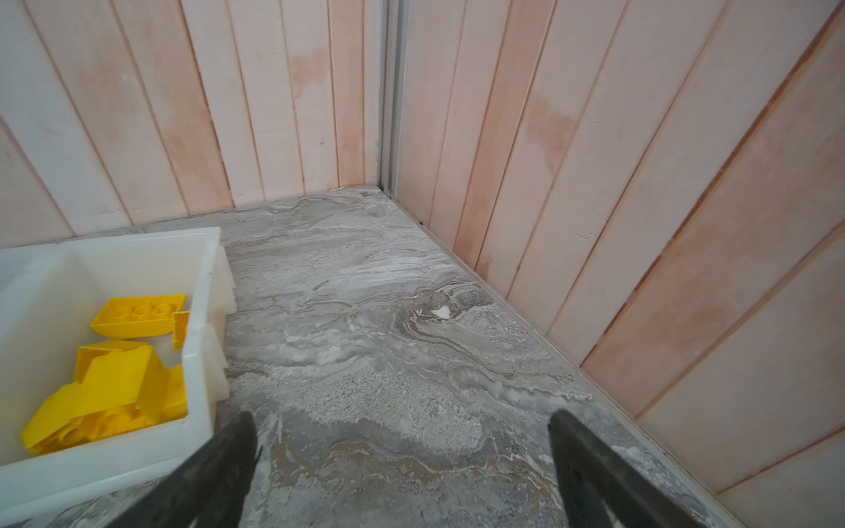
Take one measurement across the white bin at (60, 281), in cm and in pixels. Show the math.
Actual size ≈ 18.7 cm
Edge pixels: (117, 236), (117, 489)
Apparent size = 489 - 236 = 253 px
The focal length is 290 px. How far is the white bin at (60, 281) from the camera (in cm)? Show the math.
Distance = focal length × actual size / apparent size = 290 × 18.7 / 253 = 21.4 cm
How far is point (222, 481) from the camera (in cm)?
7.7
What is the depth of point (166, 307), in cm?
27.8
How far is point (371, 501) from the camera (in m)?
0.200
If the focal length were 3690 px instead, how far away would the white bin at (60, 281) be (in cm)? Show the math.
Distance = focal length × actual size / apparent size = 3690 × 18.7 / 253 = 272.7 cm
